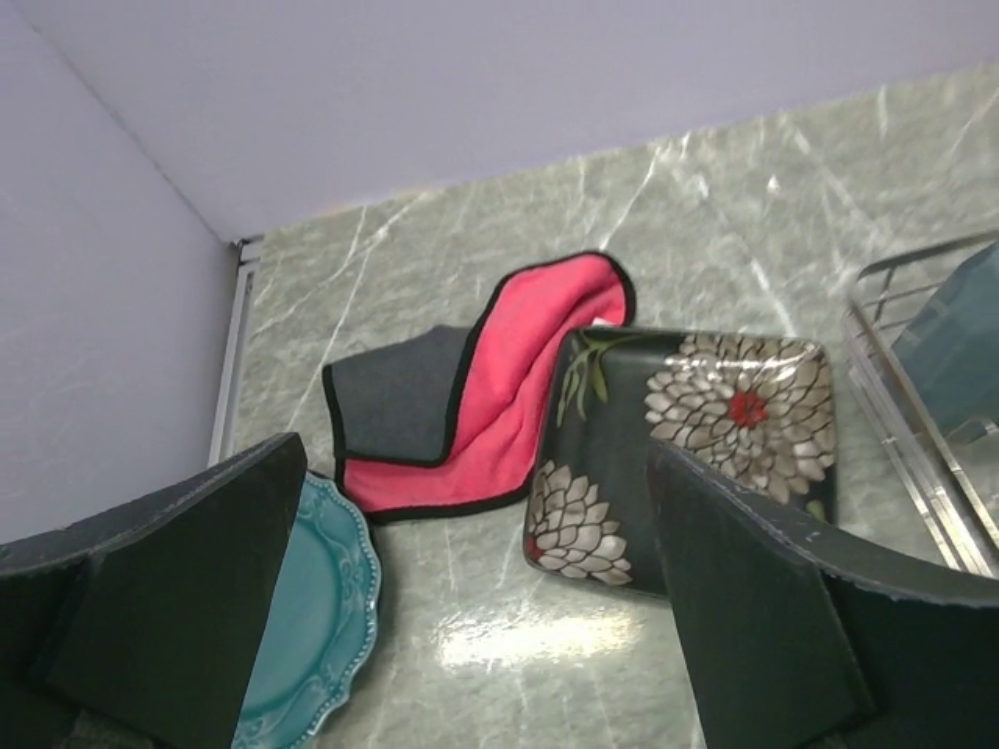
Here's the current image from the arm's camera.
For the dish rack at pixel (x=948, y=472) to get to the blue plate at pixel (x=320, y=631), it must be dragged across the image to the left.
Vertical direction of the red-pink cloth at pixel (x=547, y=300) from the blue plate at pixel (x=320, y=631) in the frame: up
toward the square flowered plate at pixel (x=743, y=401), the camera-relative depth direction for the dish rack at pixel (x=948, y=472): farther
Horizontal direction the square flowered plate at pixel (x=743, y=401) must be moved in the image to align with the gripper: left.
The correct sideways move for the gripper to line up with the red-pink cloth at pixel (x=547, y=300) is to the right.
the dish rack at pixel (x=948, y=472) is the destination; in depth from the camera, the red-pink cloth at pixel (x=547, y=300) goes closer
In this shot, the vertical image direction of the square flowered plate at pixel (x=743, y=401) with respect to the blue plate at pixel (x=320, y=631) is up.
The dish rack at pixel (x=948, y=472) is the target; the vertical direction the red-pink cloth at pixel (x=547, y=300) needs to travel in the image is down.
